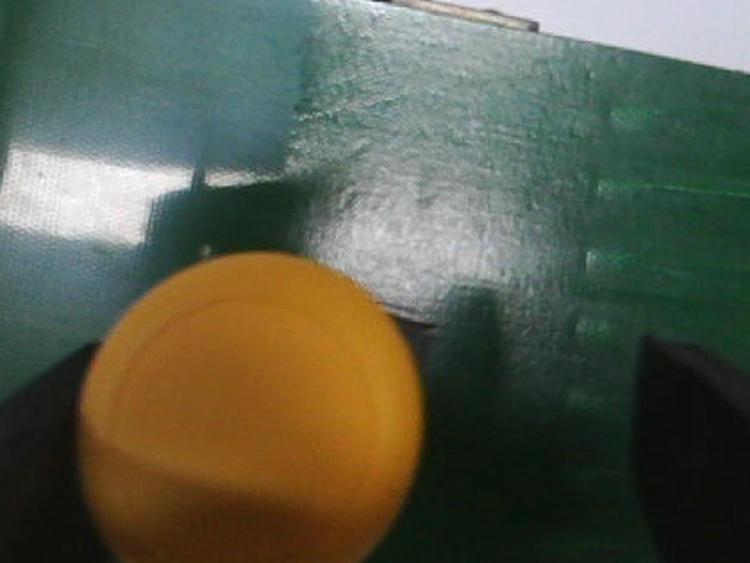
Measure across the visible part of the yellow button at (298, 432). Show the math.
True size ≈ 3.8 cm
Endpoints: (79, 432), (420, 432)
Size in pixels = 420 - 79 = 341 px
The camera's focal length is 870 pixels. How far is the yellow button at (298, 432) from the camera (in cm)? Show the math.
Distance from the camera = focal length · true size / size in pixels = 870 · 3.8 / 341 = 9.7 cm
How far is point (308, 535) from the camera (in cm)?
9.5
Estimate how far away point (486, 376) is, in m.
0.180
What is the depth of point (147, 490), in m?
0.094
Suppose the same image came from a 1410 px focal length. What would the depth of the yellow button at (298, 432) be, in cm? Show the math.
Distance from the camera = focal length · true size / size in pixels = 1410 · 3.8 / 341 = 15.7 cm
